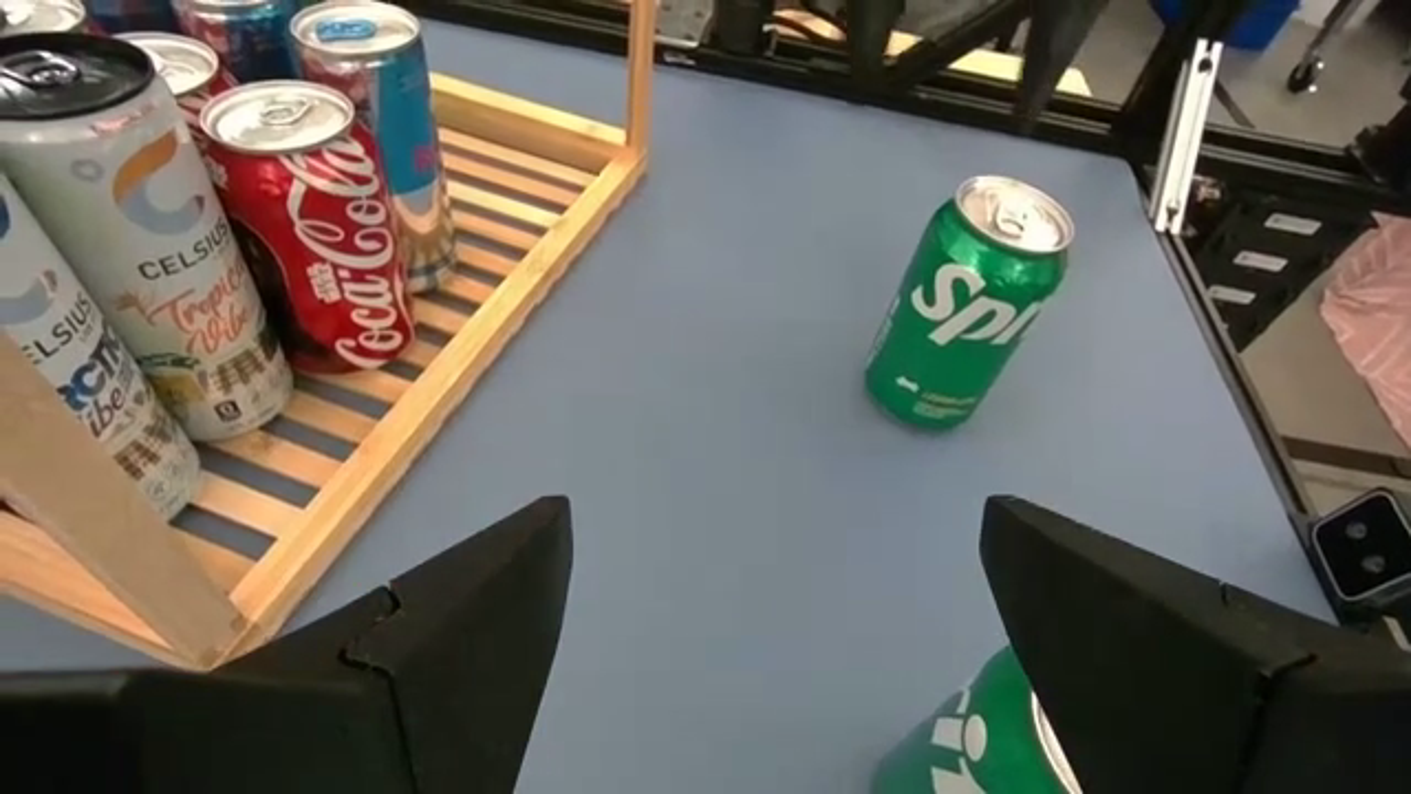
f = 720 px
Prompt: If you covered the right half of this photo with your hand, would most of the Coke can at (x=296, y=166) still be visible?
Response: yes

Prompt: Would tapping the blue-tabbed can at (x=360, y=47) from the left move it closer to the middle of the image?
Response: yes

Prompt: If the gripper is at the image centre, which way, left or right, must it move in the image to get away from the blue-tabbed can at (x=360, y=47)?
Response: right

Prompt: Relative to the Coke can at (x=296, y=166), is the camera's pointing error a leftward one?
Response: no

